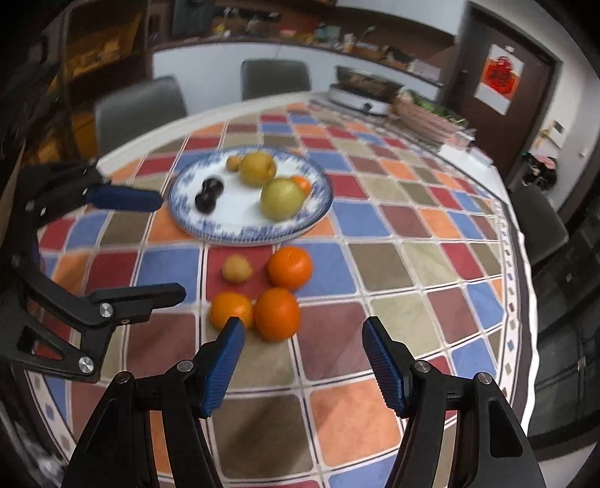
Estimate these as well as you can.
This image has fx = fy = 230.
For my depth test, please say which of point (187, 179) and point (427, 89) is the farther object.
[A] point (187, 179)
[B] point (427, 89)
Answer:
B
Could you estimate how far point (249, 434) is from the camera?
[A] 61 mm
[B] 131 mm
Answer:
B
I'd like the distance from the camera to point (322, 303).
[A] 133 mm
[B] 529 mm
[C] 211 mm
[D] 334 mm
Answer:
C
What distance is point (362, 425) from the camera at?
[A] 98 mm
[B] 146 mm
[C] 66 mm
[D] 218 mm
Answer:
B
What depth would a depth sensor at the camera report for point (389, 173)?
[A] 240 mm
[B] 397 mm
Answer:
B
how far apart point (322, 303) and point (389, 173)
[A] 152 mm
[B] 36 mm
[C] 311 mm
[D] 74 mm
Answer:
C
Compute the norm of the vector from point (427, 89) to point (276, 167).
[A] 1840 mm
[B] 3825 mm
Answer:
A
